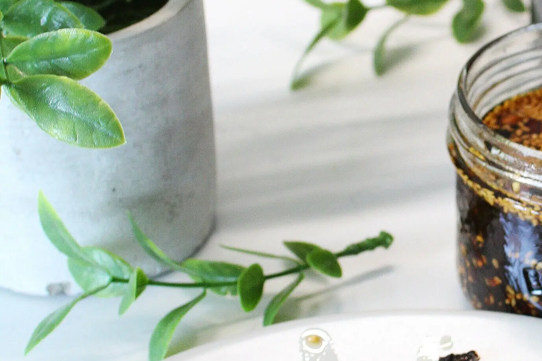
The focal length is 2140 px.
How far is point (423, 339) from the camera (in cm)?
60.0
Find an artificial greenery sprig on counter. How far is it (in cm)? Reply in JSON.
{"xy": [195, 276], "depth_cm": 63.2}
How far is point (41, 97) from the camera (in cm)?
55.1
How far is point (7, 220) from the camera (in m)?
0.624
